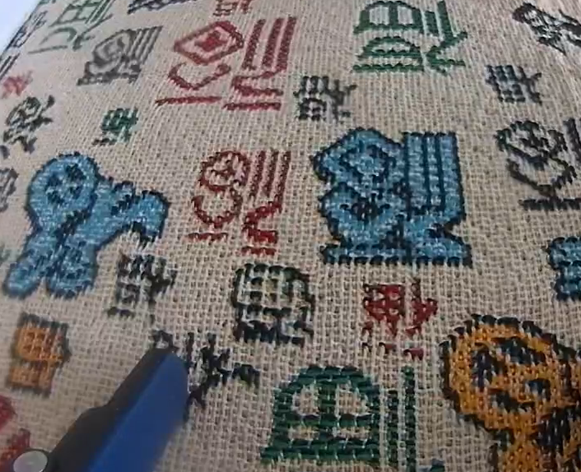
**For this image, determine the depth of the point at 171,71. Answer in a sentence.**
Seen from the camera, the point at 171,71 lies at a depth of 7.6 in.

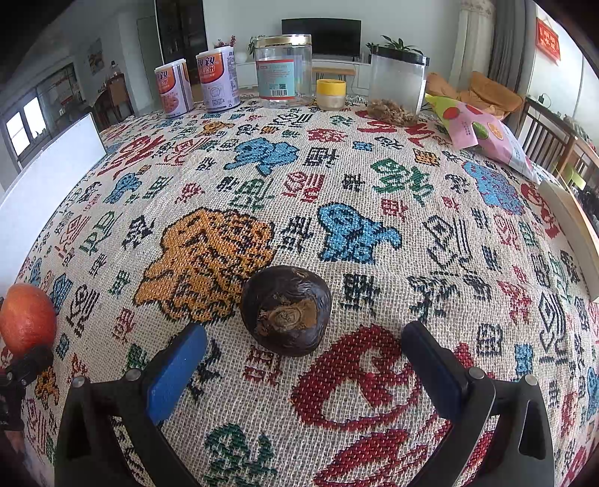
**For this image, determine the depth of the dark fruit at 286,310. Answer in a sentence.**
Seen from the camera, the dark fruit at 286,310 lies at a depth of 3.7 in.

